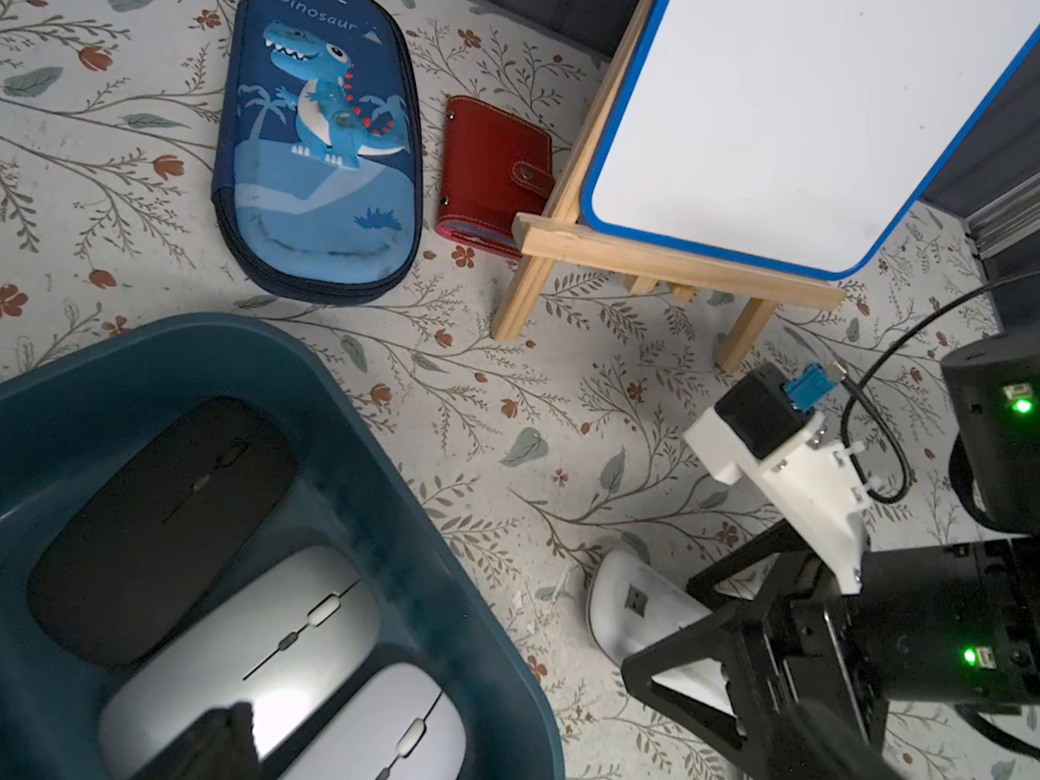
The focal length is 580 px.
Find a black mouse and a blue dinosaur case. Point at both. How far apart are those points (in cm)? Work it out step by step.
Black mouse: pixel (136, 560), depth ≈ 22.5 cm
Blue dinosaur case: pixel (319, 125), depth ≈ 32.0 cm
Difference across the image ≈ 20.6 cm
Depth difference = 32.0 − 22.5 = 9.5 cm
Straight-line distance = √(difference across the image² + depth difference²) = √(20.6² + 9.5²) = 22.7 cm
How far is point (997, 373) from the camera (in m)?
0.196
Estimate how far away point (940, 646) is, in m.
0.220
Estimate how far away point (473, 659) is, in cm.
25.4
